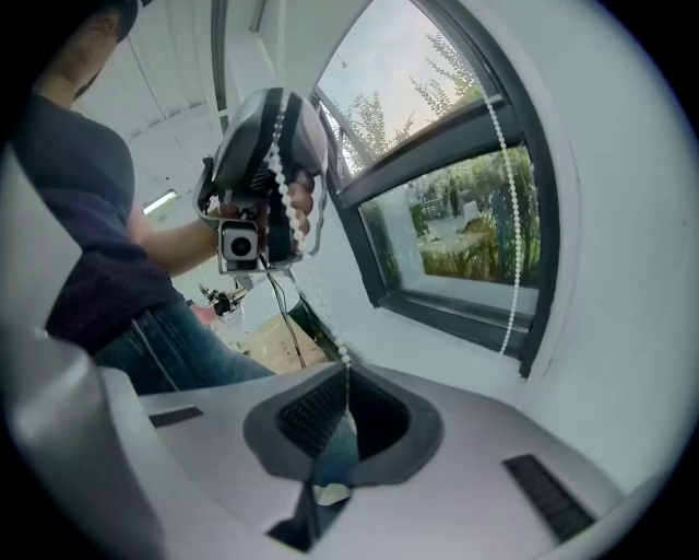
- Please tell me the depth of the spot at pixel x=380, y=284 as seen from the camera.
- 93.6 cm.
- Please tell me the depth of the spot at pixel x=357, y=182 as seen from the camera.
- 60.5 cm.
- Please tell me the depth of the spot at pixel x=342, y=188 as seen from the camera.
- 70.3 cm.
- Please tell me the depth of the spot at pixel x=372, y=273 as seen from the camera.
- 90.4 cm.
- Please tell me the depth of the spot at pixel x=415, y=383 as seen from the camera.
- 7.1 cm.
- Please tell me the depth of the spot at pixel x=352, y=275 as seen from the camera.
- 85.6 cm.
